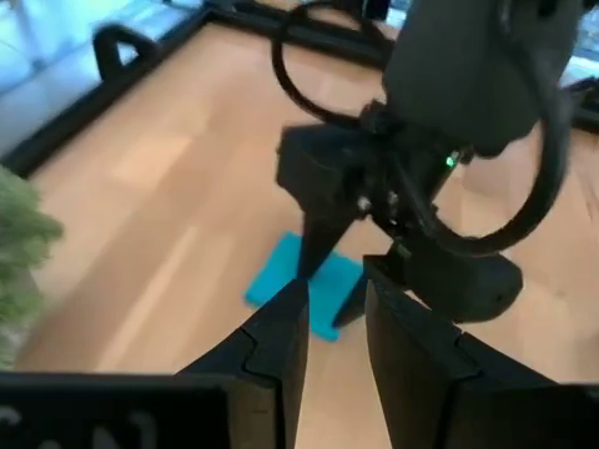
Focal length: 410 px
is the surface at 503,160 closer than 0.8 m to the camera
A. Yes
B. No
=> A
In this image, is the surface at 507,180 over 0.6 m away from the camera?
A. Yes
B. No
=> B
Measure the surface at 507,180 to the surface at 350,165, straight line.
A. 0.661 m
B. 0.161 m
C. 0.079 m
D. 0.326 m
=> D
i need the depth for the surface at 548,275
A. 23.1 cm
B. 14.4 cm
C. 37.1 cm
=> C
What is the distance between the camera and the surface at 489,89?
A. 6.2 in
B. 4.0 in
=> A
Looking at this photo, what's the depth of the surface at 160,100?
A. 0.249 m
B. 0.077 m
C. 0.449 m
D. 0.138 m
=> C
